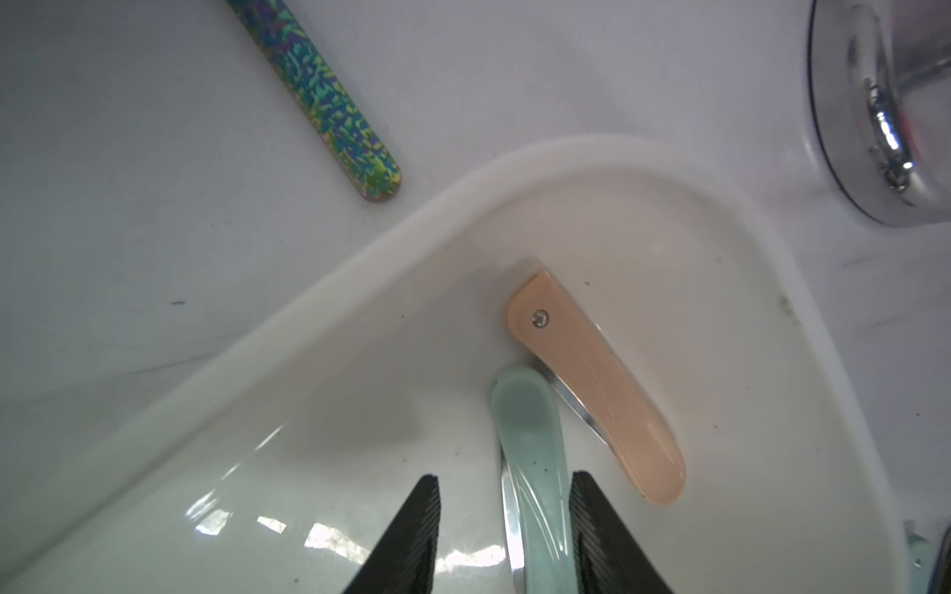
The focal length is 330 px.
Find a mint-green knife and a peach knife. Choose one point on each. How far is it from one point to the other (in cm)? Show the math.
Mint-green knife: at (536, 463), depth ≈ 11.3 cm
Peach knife: at (591, 391), depth ≈ 11.9 cm
Gap across the image ≈ 3.0 cm
Depth gap = 11.9 − 11.3 = 0.6 cm
Straight-line distance = √(gap across the image² + depth gap²) = √(3.0² + 0.6²) = 3.1 cm
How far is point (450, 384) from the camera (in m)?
0.111
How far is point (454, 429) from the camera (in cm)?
11.2
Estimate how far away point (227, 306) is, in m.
0.093
